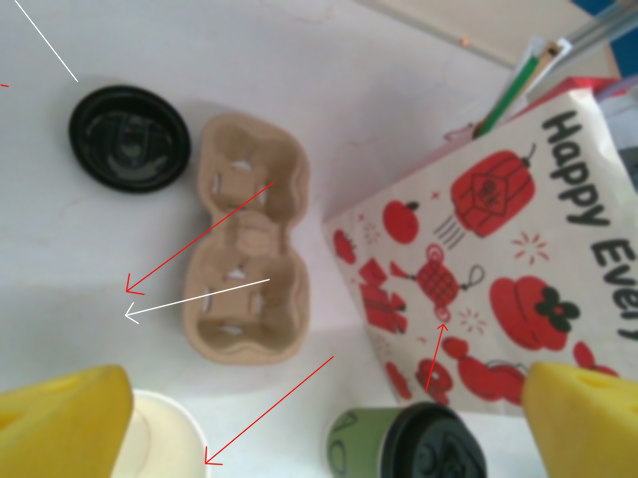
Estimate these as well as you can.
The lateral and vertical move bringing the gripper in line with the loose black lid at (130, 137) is 16.3 cm left and 0.6 cm up.
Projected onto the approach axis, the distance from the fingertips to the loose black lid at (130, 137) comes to 26.2 cm.
